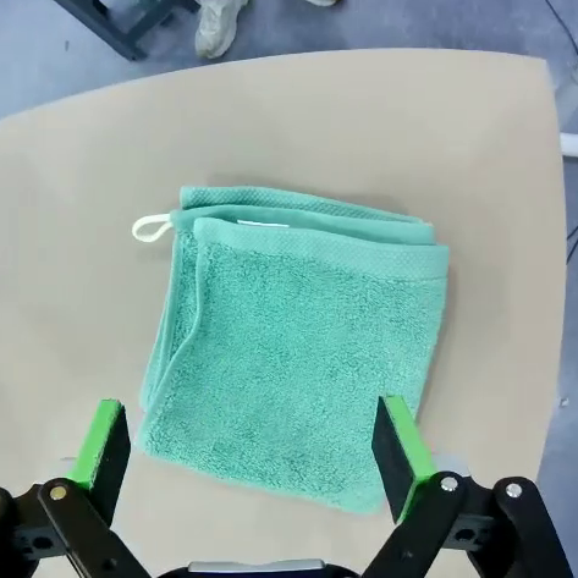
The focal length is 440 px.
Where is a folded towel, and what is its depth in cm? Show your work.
Position in the image: (297, 340)
Edges: (261, 486), (321, 198)
Span in the image = √((321 - 261)² + (486 - 198)²) = 294 px
Real span ≈ 17.8 cm
Depth = focal length · real span / span in the image = 440 · 17.8 / 294 = 26.6 cm
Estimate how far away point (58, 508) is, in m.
0.08
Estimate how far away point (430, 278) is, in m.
0.22
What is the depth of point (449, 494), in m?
0.08
